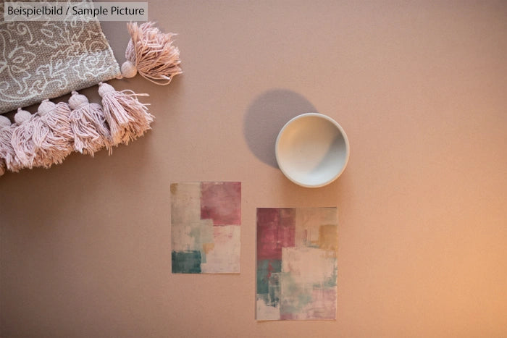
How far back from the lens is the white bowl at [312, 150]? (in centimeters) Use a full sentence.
From the viewpoint of this photo, the white bowl at [312, 150] is 61cm away.

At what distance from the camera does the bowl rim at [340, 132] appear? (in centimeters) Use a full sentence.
The range from the camera to the bowl rim at [340, 132] is 58cm.

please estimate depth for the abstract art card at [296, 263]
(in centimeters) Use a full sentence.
The abstract art card at [296, 263] is at a depth of 63cm.

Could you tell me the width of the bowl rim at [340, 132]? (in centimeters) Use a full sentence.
The span of the bowl rim at [340, 132] from edge to edge is 10cm.

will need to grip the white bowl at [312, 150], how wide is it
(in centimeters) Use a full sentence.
The estimated width of the white bowl at [312, 150] is 10cm.

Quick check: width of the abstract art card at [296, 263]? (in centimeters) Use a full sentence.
From the image, the width of the abstract art card at [296, 263] is estimated at 11cm.

